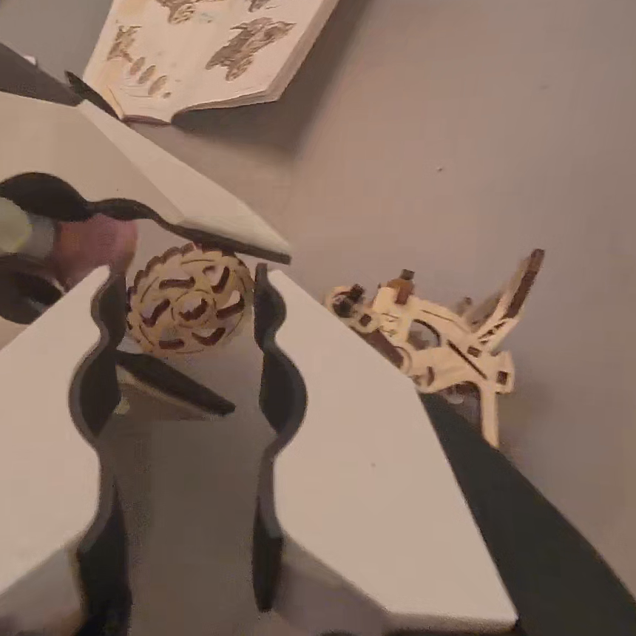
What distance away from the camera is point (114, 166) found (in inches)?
5.43

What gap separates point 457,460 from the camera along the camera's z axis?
87mm

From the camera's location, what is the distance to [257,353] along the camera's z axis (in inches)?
10.72

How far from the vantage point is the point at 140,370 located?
13.6cm

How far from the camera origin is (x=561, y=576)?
0.07m

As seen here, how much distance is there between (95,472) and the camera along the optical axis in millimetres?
74

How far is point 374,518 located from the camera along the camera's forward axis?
7.6 cm

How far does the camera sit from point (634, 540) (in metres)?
0.21

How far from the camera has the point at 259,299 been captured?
0.413 ft
